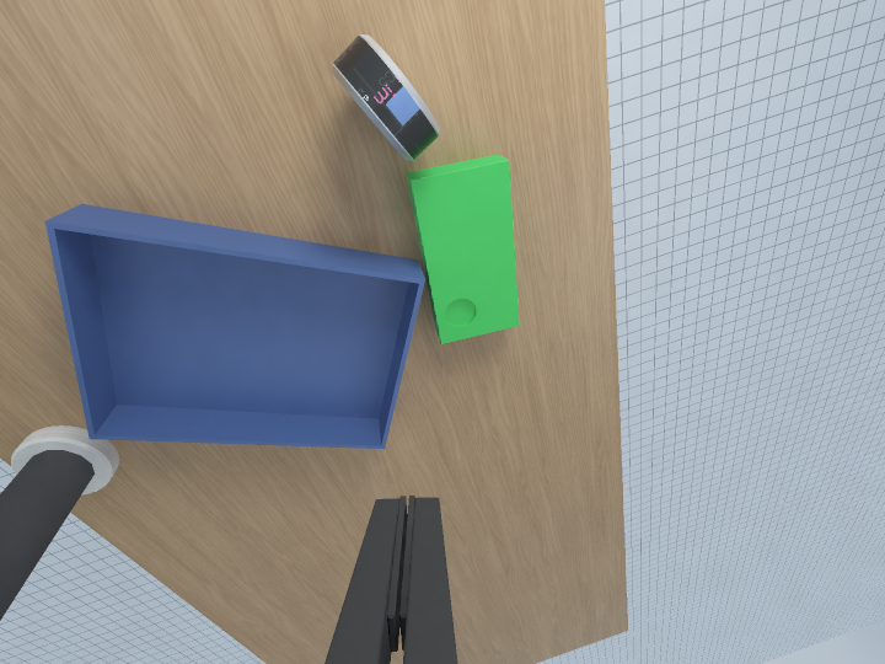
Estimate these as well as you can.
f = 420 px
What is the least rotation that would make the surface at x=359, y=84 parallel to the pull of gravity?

58°.

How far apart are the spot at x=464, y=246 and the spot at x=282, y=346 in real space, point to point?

21.8 centimeters.

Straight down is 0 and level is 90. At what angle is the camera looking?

33°.

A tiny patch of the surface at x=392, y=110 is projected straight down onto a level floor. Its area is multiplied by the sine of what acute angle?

87°.

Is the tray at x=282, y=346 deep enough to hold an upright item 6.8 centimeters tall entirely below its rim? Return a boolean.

False

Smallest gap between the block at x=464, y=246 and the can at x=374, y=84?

1.8 centimeters.

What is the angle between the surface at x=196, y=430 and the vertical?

0°.

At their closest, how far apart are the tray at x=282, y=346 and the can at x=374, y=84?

9.6 centimeters.

